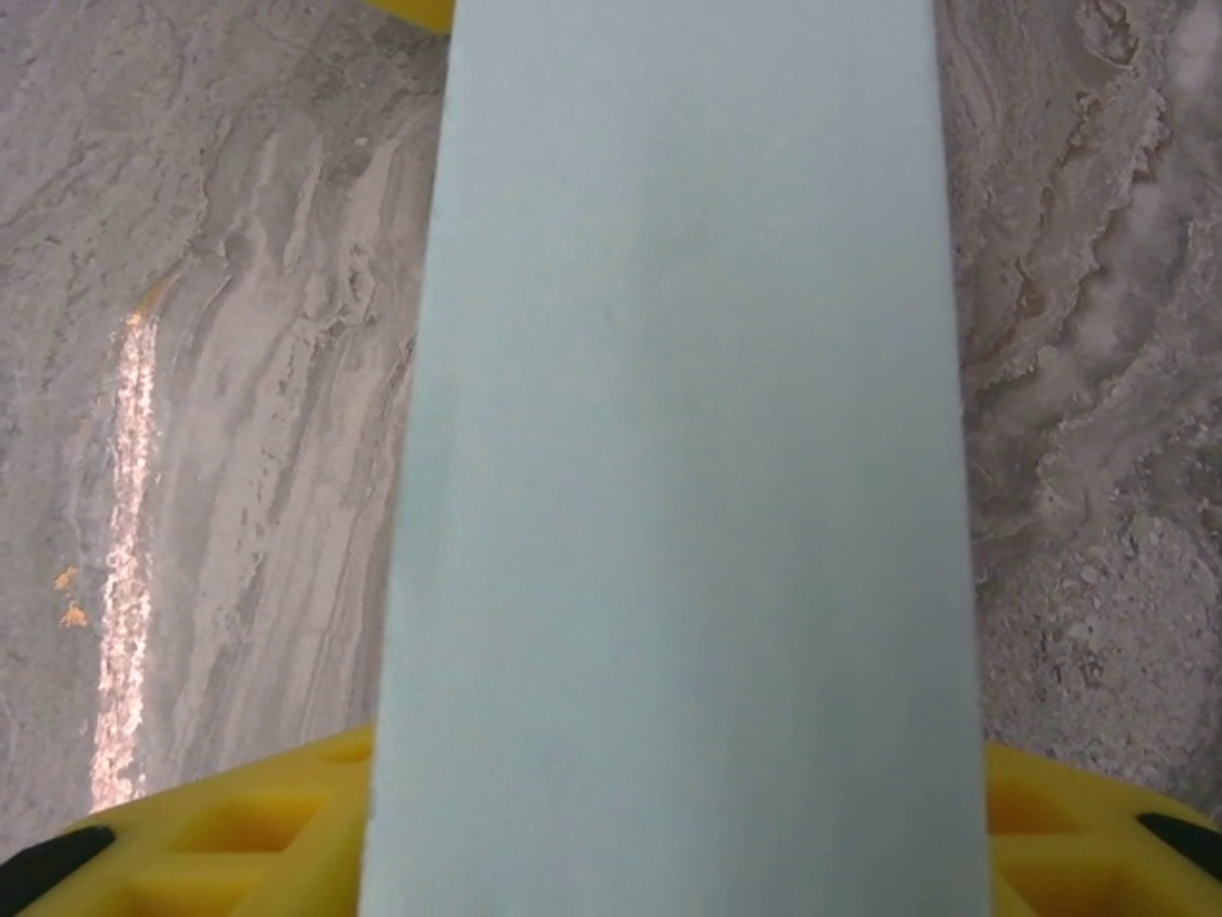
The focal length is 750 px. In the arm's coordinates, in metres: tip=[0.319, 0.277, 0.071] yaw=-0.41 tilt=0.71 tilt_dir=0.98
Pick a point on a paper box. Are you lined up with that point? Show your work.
Paper box: pixel (678, 480)
Spot straight below the gripper: (622, 741)
Error right in the image ≈ -0.001 m
Error up in the image ≈ 0.023 m
Image right, in the arm's axes = (cos(yaw), sin(yaw)) = (cos(-0.41), sin(-0.41)) = (0.917, -0.399)
Image up, in the arm's axes = (-sin(yaw), cos(yaw)) = (0.399, 0.917)
Move = error right × image right + error up × image up = -0.001 × (0.917, -0.399) + 0.023 × (0.399, 0.917) = (0.008, 0.021) m
Target = tip + move = (0.319, 0.277) + (0.008, 0.021) = (0.327, 0.298) m
Distance to move = √(0.008² + 0.021²) = 0.022 m
Lined up (within 0.02 m)? 0.022 ≥ 0.02, so no
